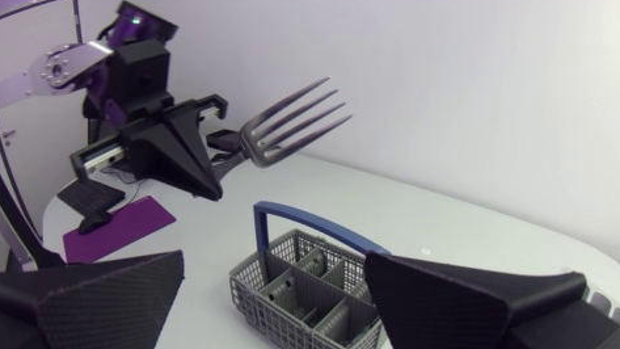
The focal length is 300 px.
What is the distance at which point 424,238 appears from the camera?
25.13 inches

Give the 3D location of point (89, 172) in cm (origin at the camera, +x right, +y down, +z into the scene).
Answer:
(-17.1, -0.3, 18.7)

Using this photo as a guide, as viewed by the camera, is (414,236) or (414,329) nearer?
(414,329)

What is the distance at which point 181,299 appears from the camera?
50.5 centimetres

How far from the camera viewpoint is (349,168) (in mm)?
1016

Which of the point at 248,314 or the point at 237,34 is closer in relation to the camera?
the point at 248,314

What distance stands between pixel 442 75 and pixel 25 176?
306.6 centimetres

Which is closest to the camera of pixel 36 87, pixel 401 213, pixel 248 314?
pixel 36 87

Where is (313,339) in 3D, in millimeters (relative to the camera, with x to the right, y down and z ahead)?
(9, 199, 323)

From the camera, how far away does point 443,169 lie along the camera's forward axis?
2.638 feet

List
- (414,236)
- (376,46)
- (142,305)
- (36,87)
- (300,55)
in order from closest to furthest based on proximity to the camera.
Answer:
(142,305)
(36,87)
(414,236)
(376,46)
(300,55)

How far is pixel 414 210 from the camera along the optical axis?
0.747m

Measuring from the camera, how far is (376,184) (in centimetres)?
89.4

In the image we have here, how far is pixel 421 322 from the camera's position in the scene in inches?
2.57

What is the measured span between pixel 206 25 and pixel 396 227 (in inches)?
51.29

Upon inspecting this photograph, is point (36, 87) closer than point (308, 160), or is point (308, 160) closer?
point (36, 87)

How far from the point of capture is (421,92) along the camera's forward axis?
769 millimetres

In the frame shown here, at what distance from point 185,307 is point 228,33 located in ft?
3.850

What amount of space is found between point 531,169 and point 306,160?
77.1cm

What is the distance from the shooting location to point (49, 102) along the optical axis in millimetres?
1812

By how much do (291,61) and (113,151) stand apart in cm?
94.1

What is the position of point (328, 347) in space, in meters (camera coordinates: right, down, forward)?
(0.026, 0.204, 0.312)

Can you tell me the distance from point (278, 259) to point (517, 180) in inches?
25.35
